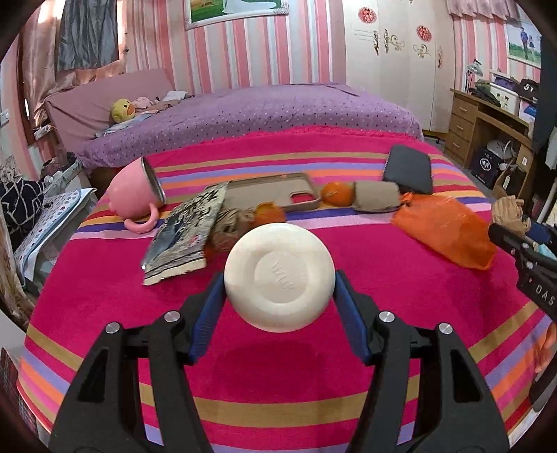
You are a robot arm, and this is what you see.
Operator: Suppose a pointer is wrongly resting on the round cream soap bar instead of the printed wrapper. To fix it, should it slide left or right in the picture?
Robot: Left
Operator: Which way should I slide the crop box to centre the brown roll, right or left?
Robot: Right
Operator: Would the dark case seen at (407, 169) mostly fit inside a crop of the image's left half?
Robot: No
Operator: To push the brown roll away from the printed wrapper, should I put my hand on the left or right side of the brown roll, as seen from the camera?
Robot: Left
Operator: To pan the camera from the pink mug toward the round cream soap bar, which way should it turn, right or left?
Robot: Right
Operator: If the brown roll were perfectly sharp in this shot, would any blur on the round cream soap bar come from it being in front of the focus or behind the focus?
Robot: In front of the focus
